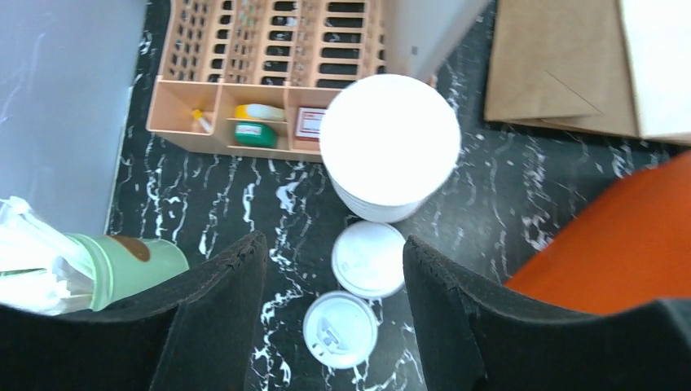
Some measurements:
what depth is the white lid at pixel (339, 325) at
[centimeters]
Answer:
I'd say 41.8 cm.
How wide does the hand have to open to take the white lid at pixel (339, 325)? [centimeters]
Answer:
Roughly 9.0 cm.
